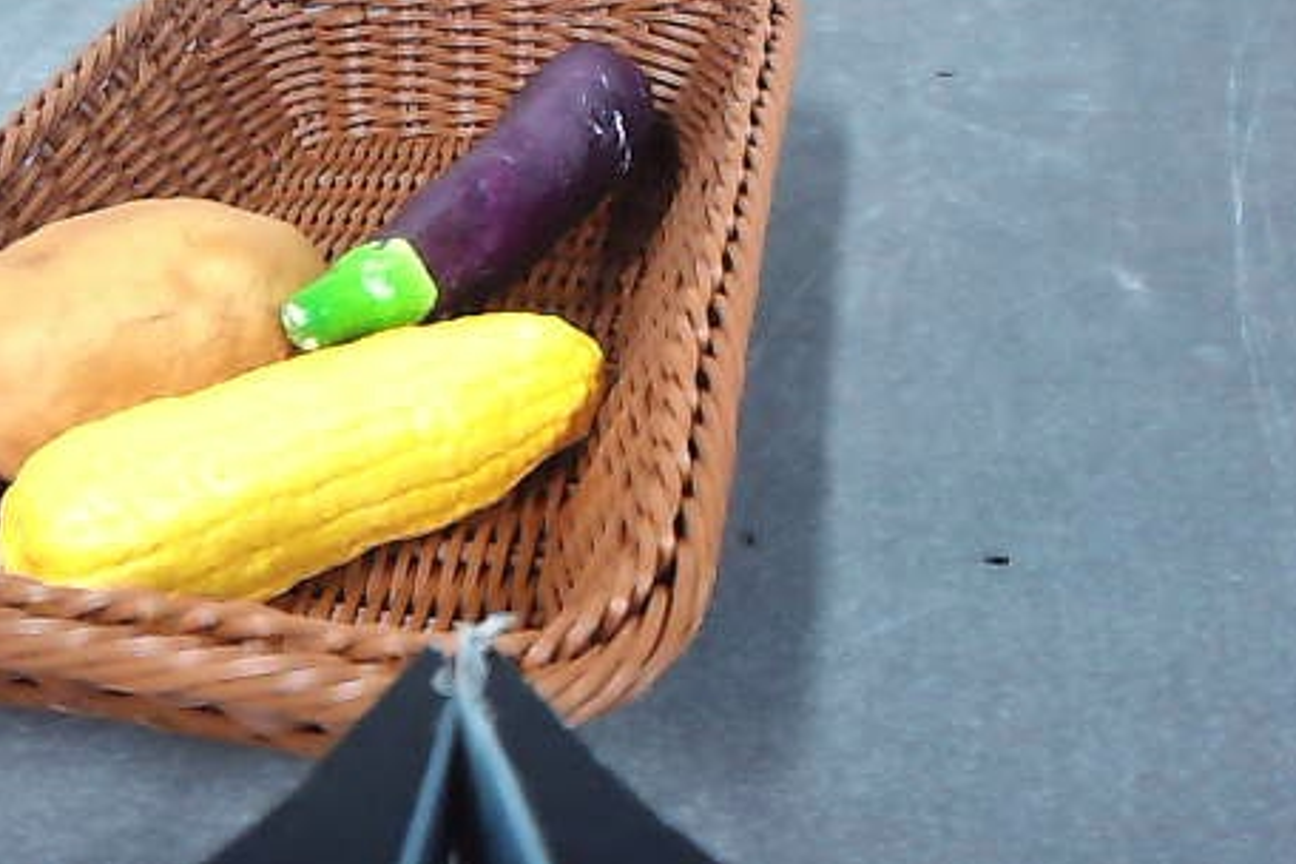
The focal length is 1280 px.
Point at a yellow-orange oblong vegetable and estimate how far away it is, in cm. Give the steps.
Position in the image: (234, 487)
Opposite edges: (269, 368), (330, 566)
Apparent size = √((330 - 269)² + (566 - 368)²) = 207 px
Real size ≈ 4.1 cm
Depth = focal length × real size / apparent size = 1280 × 4.1 / 207 = 25.4 cm
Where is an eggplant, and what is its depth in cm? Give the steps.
Position in the image: (549, 160)
Opposite edges: (439, 177), (523, 269)
Apparent size = √((523 - 439)² + (269 - 177)²) = 125 px
Real size ≈ 2.9 cm
Depth = focal length × real size / apparent size = 1280 × 2.9 / 125 = 29.7 cm
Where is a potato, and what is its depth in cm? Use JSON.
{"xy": [115, 308], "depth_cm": 25.4}
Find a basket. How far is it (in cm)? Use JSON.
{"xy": [297, 81], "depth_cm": 41.4}
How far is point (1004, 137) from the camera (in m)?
0.416
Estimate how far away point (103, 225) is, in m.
0.269
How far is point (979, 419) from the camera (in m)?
0.313
